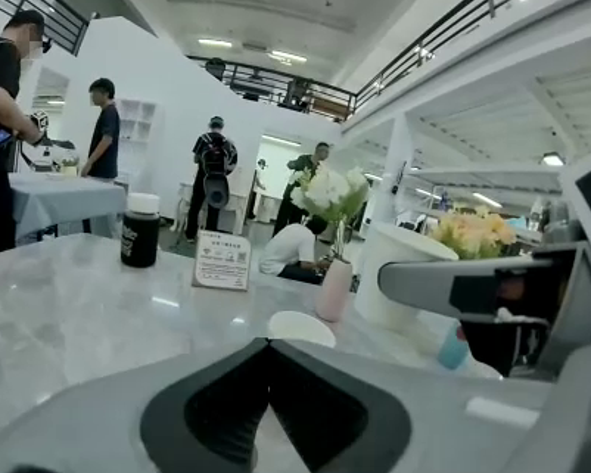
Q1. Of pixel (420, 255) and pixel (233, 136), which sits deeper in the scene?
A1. Pixel (233, 136).

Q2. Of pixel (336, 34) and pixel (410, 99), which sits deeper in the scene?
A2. Pixel (336, 34).

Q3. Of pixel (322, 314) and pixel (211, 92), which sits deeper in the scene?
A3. Pixel (211, 92).

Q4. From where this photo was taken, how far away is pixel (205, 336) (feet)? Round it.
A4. 1ft.

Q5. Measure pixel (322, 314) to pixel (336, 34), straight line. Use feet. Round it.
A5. 20ft.

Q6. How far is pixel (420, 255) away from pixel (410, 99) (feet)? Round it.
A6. 11ft.

